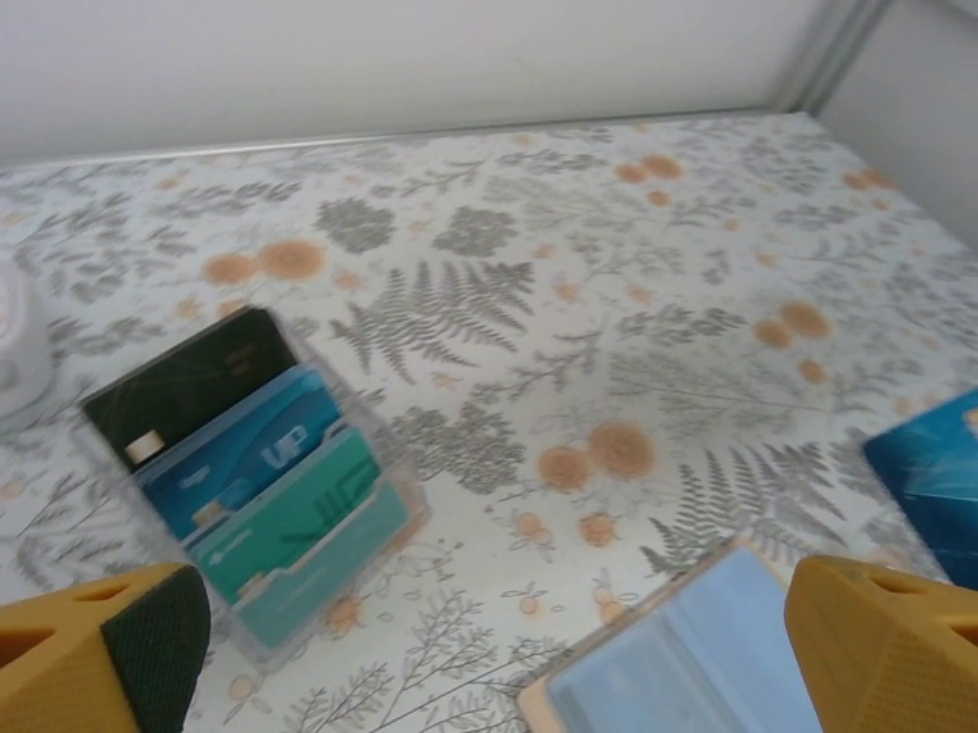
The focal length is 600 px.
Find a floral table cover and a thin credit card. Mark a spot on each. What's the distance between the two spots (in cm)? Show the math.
Floral table cover: at (636, 336), depth: about 42.4 cm
Thin credit card: at (164, 400), depth: about 25.6 cm
Offset in the image plane: about 24.7 cm
Depth offset = 42.4 - 25.6 = 16.8 cm
Total distance = sqrt(offset in the image plane^2 + depth offset^2) = sqrt(24.7^2 + 16.8^2) = 29.9 cm
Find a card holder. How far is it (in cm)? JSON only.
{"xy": [280, 556], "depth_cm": 25.6}
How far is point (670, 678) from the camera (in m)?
0.276
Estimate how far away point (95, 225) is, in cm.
40.0
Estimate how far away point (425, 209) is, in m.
0.469
